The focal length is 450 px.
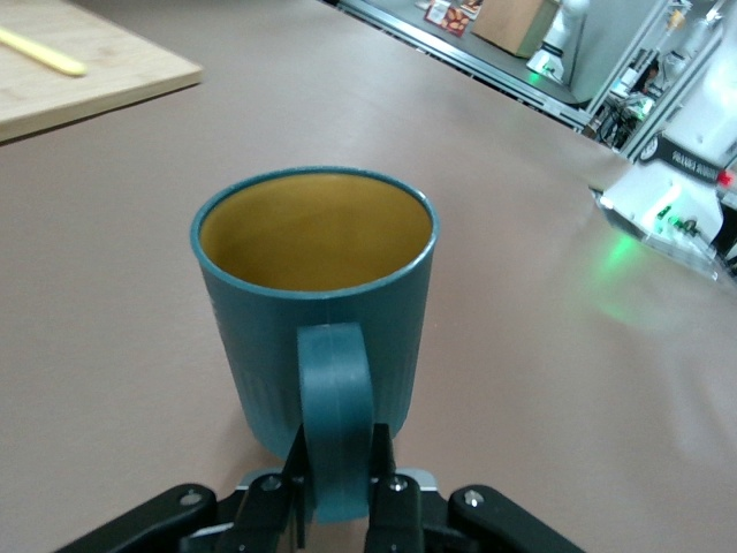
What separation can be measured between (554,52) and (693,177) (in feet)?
6.29

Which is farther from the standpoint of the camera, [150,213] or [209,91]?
[209,91]

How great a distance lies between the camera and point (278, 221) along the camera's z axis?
6.67 inches

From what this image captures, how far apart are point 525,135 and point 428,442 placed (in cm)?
95.1

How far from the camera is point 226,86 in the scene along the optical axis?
0.56m

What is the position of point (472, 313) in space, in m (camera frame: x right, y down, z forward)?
(0.086, 0.028, 0.380)

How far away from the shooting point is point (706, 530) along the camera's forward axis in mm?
293

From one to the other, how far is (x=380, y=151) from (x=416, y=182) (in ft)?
0.25

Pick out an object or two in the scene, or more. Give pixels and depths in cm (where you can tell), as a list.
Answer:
- cup [313, 288]
- handle [336, 403]: 11.1 cm

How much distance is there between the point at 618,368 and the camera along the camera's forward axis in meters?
0.41

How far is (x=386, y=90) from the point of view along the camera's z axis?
0.85 m

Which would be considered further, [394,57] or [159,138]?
[394,57]

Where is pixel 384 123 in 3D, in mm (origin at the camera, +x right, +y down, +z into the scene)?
(18, -242, 683)

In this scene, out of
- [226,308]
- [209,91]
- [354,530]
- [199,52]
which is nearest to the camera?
[226,308]

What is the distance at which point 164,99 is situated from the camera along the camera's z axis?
460 millimetres

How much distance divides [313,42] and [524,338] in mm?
807

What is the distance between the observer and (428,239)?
0.14 meters

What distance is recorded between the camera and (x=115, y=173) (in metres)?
0.34
